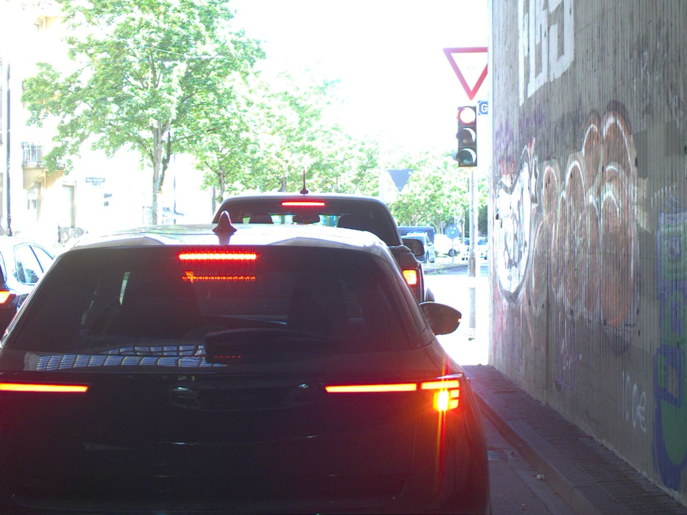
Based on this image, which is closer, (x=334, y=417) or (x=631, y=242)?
(x=334, y=417)

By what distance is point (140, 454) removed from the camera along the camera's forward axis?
4375 mm

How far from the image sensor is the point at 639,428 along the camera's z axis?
29.2 feet

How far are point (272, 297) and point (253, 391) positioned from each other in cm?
42

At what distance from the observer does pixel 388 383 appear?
14.4 feet

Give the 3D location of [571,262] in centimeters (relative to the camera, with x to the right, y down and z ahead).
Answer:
(176, 4, 1131)

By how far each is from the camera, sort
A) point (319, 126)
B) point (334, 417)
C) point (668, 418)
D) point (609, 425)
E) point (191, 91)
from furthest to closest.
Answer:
1. point (319, 126)
2. point (191, 91)
3. point (609, 425)
4. point (668, 418)
5. point (334, 417)

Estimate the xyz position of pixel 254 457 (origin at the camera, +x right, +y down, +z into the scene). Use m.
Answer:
(-0.26, 0.59, 4.35)

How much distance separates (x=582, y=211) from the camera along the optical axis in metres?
10.9

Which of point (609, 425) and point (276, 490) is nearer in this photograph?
point (276, 490)

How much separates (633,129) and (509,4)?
6.51 meters

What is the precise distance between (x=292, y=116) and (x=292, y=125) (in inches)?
23.8

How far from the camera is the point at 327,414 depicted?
420 cm

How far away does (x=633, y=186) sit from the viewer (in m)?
9.02

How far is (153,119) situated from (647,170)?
50.8 meters

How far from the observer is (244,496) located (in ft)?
14.0

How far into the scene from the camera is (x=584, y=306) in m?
10.8

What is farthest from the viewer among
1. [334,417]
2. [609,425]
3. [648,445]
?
[609,425]

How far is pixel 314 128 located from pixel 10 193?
21835mm

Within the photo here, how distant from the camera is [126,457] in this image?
14.0ft

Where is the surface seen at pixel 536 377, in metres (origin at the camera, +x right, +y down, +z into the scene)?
(1.73, 1.06, 13.14)

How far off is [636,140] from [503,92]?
22.5 ft

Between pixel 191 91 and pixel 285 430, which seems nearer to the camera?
pixel 285 430
